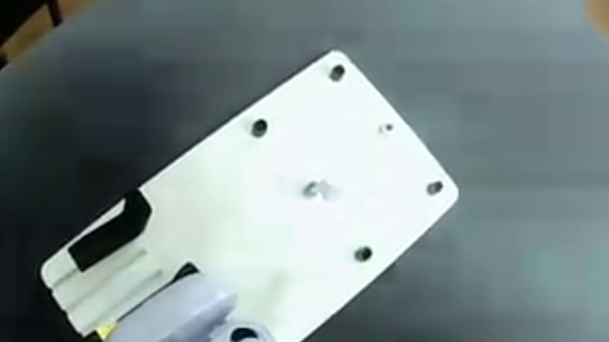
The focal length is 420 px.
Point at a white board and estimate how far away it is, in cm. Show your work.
Position in the image: (242, 210)
Edge pixels: (188, 151), (317, 326)
Apparent size = √((317 − 188)² + (326 − 151)²) = 217 px
True size ≈ 15.9 cm
Distance = focal length × true size ÷ apparent size = 420 × 15.9 ÷ 217 = 30.8 cm
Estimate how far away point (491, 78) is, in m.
0.357
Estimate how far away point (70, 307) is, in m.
0.274
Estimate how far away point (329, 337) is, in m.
0.296
